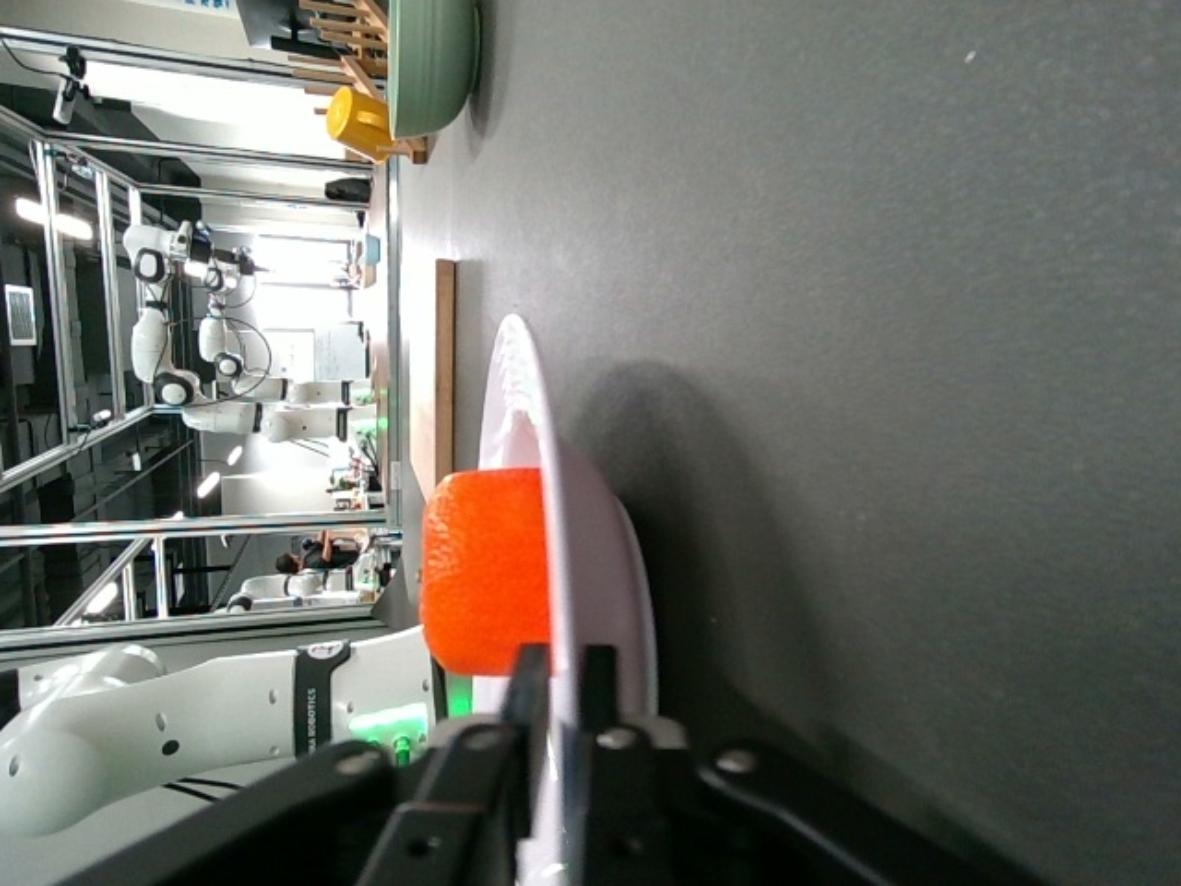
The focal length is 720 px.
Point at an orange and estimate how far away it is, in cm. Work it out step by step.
Location: (486, 580)
Edges: (485, 471), (485, 674)
Size in pixels = 674 − 471 = 203 px
Actual size ≈ 5.7 cm
Distance from the camera = focal length × actual size / size in pixels = 720 × 5.7 / 203 = 20.2 cm
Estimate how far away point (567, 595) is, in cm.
15.0
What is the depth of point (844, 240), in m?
0.129
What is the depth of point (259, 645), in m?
1.301
